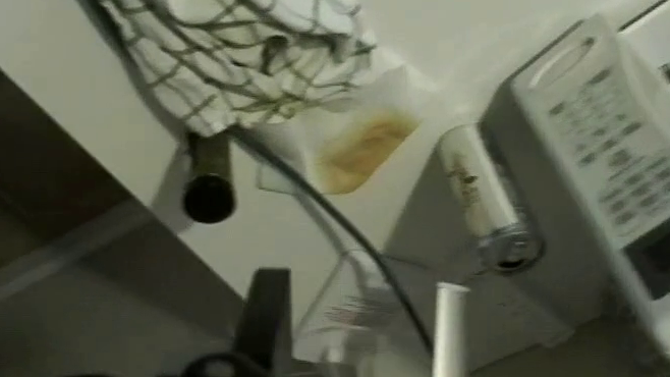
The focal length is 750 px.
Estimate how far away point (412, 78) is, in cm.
67.1
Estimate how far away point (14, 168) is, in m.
1.523
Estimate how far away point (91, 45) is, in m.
0.607
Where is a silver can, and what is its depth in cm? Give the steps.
Position in the image: (509, 243)
Edges: (462, 211), (512, 185)
Apparent size = √((512 - 462)² + (211 - 185)²) = 56 px
Physical size ≈ 4.8 cm
Distance = focal length · physical size / apparent size = 750 · 4.8 / 56 = 64.3 cm
